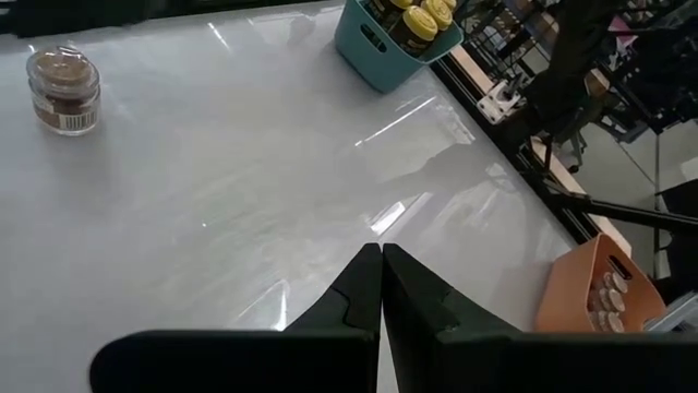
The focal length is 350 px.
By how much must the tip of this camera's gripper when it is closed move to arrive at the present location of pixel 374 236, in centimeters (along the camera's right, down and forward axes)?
(1.5, 2.1, 27.8)

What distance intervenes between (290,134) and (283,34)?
0.539 ft

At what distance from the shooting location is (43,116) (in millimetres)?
259

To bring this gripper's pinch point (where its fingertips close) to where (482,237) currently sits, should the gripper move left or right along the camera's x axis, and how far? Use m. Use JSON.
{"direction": "right", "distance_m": 0.171}

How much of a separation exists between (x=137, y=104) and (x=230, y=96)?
0.295 ft

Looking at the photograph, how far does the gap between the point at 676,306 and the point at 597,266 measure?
15.7cm

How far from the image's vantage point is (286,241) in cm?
32.9

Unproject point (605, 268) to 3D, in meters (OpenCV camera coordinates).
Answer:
(0.371, 0.099, 0.509)

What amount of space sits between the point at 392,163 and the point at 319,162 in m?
0.11

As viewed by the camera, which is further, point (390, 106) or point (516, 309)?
point (390, 106)

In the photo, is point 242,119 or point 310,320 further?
point 242,119

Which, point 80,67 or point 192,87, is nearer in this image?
point 80,67

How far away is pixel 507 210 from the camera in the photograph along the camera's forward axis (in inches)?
21.66

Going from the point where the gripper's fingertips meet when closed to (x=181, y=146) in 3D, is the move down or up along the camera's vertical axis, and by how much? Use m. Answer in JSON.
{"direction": "up", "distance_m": 0.067}

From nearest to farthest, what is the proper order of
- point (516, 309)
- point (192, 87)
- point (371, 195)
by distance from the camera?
1. point (192, 87)
2. point (371, 195)
3. point (516, 309)

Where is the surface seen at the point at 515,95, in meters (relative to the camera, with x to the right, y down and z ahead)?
(0.337, -0.214, 0.721)

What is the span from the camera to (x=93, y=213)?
258 millimetres

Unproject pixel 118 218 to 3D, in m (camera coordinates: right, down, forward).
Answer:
(-0.176, 0.014, 0.264)

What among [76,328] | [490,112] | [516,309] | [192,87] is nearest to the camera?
[76,328]

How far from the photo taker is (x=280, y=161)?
14.51 inches

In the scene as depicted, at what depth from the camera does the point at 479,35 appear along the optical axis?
2.53 metres

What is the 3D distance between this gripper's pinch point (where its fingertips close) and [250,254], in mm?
220

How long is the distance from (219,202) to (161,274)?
0.08m

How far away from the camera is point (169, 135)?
317 millimetres

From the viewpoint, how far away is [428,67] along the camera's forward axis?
2.078 feet

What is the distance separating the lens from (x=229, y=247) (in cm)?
29.8

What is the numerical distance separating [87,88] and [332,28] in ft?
1.22
